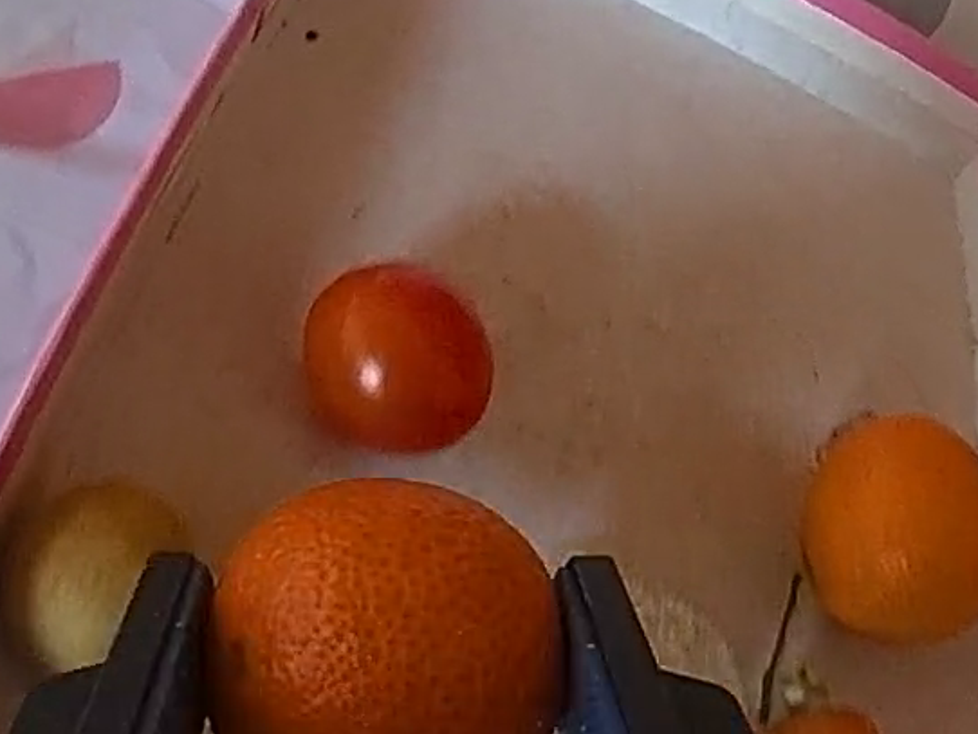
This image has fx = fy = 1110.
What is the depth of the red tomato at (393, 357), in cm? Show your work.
Real size ~ 2.9 cm
Endpoints: (302, 357), (491, 357)
Size in the image = 491 - 302 = 189 px
Distance = focal length * real size / size in the image = 1110 * 2.9 / 189 = 17.0 cm
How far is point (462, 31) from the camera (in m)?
0.242
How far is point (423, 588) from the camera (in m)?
0.100
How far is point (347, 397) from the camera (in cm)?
16.6
